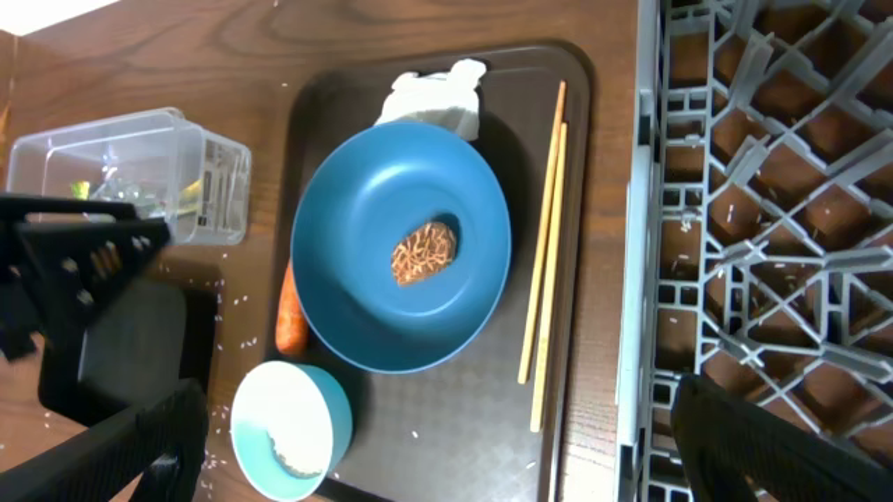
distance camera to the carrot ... 17.0 inches
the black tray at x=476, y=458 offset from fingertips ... right: 1.0 inches / down: 9.3 inches / forward: 7.5 inches
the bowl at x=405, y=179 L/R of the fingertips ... left
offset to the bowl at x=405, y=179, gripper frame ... left: 1.4 inches / down: 1.7 inches / forward: 12.8 inches
